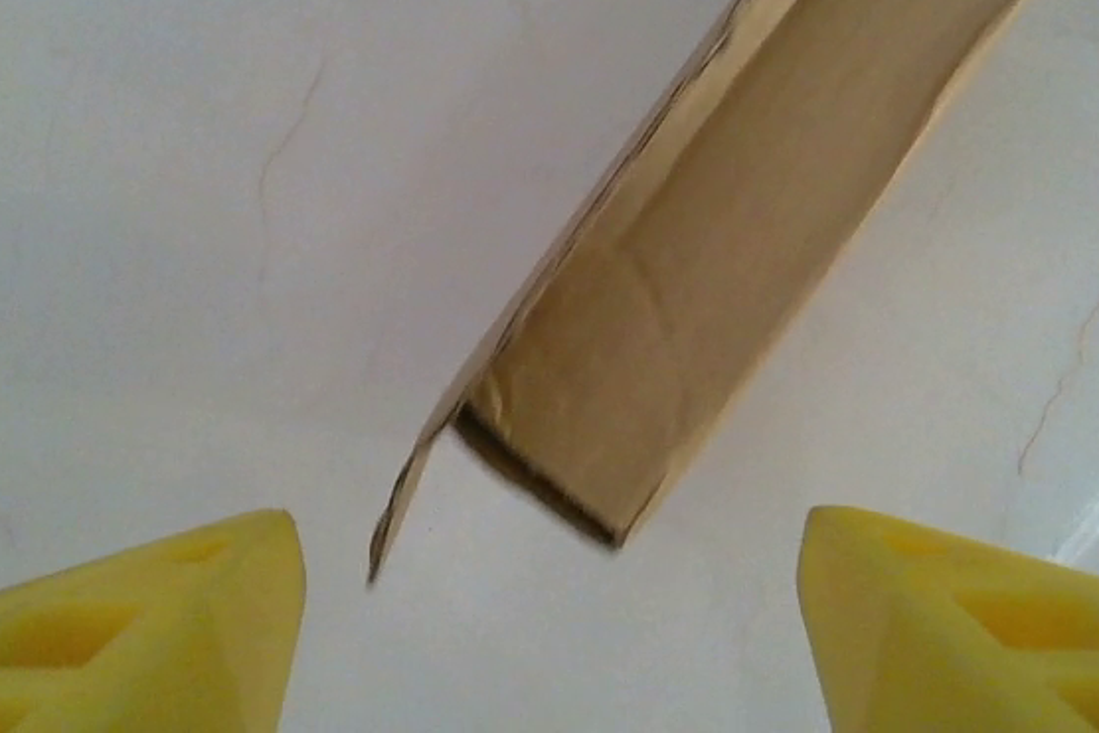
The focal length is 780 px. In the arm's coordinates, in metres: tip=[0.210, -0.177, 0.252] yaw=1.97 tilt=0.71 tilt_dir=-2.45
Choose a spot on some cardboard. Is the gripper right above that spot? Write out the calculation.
Cardboard: pixel (603, 378)
Going straight down, the gripper lands at: (643, 495)
Offset right in the image ≈ -0.008 m
Offset up in the image ≈ 0.026 m
Image right, in the arm's axes = (cos(yaw), sin(yaw)) = (cos(1.97), sin(1.97)) = (-0.389, 0.921)
Image up, in the arm's axes = (-sin(yaw), cos(yaw)) = (-0.921, -0.389)
Move = offset right × image right + offset up × image up = -0.008 × (-0.389, 0.921) + 0.026 × (-0.921, -0.389) = (-0.021, -0.017) m
Target = tip + move = (0.210, -0.177) + (-0.021, -0.017) = (0.189, -0.194) m
Distance to move = √((-0.021)² + (-0.017)²) = 0.027 m
Lined up (within 0.02 m)? 0.027 ≥ 0.02, so no
